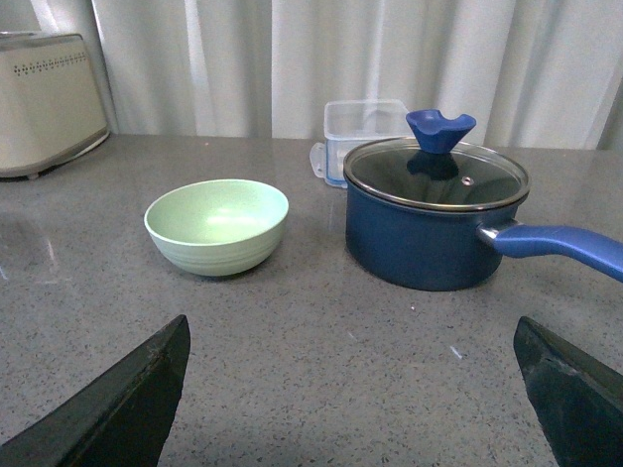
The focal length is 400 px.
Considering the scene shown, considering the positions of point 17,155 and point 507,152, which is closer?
point 17,155

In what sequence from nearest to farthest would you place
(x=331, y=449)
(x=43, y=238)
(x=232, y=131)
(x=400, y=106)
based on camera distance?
(x=331, y=449)
(x=43, y=238)
(x=400, y=106)
(x=232, y=131)

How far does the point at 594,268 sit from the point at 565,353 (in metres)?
0.202

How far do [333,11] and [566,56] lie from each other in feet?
1.268

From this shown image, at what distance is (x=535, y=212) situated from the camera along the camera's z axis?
1.625 feet

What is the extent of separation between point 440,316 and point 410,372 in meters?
0.068

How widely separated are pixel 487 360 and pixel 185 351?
255 mm

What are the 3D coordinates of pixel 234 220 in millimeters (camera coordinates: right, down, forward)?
(-83, -14, 429)

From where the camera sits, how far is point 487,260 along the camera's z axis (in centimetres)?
34.2

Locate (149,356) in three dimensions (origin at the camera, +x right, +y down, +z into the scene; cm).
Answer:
(-3.3, 2.5, 8.1)

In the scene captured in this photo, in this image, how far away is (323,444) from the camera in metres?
0.230

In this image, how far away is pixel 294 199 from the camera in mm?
522

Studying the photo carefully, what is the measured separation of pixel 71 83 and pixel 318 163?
42.6 cm

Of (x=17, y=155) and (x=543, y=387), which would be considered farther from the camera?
(x=17, y=155)

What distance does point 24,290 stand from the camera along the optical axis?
358 millimetres

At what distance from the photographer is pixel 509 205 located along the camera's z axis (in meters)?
0.313

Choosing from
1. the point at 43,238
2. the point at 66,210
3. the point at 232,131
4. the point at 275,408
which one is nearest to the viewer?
the point at 275,408

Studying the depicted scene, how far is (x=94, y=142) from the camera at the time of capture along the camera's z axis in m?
0.710

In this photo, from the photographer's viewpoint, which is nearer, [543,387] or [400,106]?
[543,387]

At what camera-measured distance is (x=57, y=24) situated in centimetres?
67.6

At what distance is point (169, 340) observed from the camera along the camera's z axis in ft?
0.283

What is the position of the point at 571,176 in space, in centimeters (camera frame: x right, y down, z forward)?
(39.3, -8.5, 59.2)

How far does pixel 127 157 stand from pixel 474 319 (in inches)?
23.55
